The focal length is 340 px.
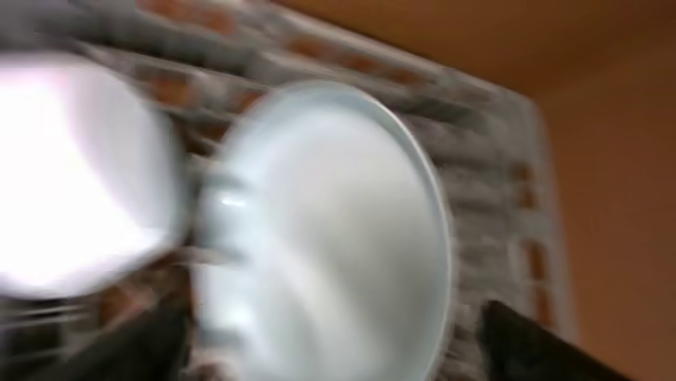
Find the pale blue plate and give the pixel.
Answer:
[338, 221]

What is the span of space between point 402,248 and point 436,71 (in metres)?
0.229

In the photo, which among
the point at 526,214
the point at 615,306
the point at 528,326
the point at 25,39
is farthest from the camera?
the point at 615,306

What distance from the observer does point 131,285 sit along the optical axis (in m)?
0.234

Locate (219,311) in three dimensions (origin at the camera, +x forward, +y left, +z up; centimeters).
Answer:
(23.6, 8.0, -8.4)

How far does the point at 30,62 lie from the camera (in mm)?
140

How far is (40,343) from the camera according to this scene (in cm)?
20.2

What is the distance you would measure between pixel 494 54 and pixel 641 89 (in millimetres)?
210

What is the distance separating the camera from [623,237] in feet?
1.552

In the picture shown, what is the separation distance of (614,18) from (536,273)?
1.037ft

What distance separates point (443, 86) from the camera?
0.351 meters

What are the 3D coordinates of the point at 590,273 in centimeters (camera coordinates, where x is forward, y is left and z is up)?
(50.5, -38.1, -12.5)

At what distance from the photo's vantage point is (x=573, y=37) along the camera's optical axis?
43.5 cm

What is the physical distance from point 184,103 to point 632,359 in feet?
2.038

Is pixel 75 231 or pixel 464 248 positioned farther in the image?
pixel 464 248

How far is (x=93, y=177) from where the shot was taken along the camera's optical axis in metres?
0.132

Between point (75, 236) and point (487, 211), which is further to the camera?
point (487, 211)

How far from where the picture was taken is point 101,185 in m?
0.135
